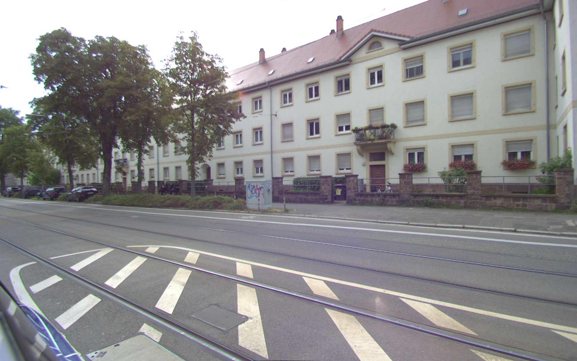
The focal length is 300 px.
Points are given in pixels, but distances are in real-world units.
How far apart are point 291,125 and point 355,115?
619 centimetres

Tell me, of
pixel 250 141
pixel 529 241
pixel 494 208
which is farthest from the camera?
pixel 250 141

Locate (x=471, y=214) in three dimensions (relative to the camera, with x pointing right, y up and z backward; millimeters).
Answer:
(7062, -1282, -11305)

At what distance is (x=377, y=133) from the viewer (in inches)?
850

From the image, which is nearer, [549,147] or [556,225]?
[556,225]

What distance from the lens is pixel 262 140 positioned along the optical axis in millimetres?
28288

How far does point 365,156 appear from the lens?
870 inches

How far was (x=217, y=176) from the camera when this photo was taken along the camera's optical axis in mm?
32523

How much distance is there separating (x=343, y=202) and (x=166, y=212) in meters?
10.1

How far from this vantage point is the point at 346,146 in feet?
75.4

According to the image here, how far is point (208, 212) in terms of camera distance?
1546 centimetres

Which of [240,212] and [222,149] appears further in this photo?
[222,149]

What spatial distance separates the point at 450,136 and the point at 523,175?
430 centimetres

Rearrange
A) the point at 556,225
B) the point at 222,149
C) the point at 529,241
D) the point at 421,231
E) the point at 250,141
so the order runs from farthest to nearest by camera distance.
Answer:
the point at 222,149 > the point at 250,141 > the point at 556,225 > the point at 421,231 > the point at 529,241

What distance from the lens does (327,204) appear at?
17108 mm

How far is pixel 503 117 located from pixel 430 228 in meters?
12.5

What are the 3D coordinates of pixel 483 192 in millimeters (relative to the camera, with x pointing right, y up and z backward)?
(8420, -520, -12671)

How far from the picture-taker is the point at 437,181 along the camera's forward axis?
62.9 ft

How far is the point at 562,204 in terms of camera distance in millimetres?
11124

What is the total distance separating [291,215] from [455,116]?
12.8m

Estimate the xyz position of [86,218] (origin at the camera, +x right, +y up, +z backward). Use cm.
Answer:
(-901, -175, -1367)

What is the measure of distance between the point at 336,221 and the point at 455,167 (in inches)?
464

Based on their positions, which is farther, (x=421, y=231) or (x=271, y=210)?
(x=271, y=210)
